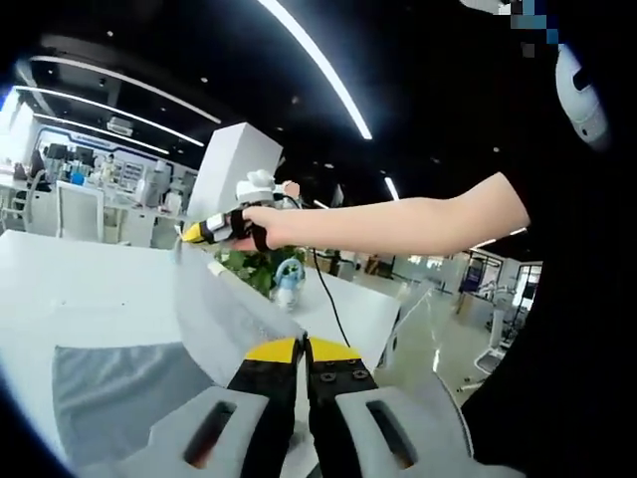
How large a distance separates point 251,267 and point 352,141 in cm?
313.5

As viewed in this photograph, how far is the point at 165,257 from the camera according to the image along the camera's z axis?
0.90m

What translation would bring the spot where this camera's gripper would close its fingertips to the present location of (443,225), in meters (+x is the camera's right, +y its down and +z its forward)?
(0.185, -0.073, 0.122)

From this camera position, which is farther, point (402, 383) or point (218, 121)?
point (218, 121)

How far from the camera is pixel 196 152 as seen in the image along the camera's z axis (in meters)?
4.89

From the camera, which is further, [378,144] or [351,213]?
[378,144]

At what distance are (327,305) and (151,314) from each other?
31.66 inches

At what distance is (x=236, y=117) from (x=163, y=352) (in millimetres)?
3859

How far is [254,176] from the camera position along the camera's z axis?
14.02 inches

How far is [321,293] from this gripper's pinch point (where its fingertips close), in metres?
1.14

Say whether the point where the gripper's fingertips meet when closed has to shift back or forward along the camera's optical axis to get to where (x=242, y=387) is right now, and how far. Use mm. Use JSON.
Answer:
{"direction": "back", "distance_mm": 62}

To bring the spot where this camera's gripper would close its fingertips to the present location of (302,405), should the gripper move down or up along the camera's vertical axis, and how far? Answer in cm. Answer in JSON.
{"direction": "down", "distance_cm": 27.3}

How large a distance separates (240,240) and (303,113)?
3082mm

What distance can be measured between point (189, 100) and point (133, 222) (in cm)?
234.6

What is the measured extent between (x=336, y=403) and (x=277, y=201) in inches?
14.33

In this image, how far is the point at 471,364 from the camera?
194.2 cm

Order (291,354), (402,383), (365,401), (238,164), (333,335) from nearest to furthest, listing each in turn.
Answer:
1. (365,401)
2. (291,354)
3. (333,335)
4. (402,383)
5. (238,164)

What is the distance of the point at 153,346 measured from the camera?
0.33m

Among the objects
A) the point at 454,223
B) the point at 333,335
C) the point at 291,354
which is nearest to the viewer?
the point at 291,354

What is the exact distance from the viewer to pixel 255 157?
3.50 meters

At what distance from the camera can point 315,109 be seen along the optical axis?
2.60 metres

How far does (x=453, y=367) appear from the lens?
189.5cm

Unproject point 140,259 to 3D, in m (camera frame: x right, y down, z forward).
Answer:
(-0.778, 0.078, 0.738)

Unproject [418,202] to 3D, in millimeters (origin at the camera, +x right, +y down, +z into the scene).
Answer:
(154, -56, 269)

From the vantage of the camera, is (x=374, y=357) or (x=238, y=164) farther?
(x=238, y=164)

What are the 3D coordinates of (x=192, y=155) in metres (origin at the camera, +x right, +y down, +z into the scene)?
(-3.304, -2.429, 4.912)

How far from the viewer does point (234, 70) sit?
6.345 feet
